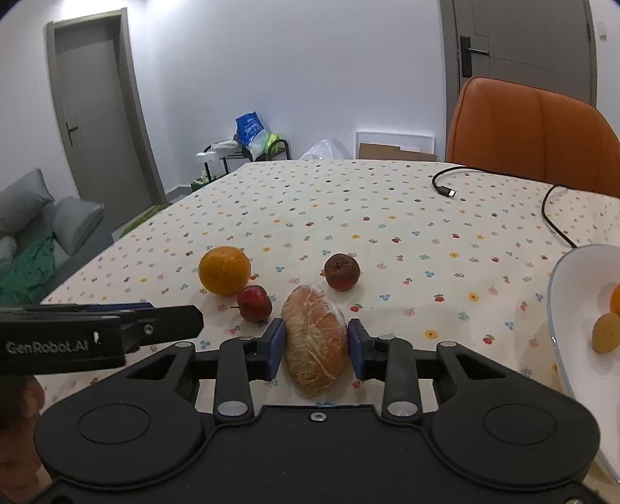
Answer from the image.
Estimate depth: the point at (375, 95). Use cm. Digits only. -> 141.2
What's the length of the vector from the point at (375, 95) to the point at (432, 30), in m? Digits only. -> 0.517
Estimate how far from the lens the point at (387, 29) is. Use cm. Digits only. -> 115.5
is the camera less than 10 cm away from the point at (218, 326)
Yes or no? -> no
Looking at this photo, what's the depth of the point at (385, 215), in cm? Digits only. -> 28.5
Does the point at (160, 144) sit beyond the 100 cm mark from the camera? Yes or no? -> yes
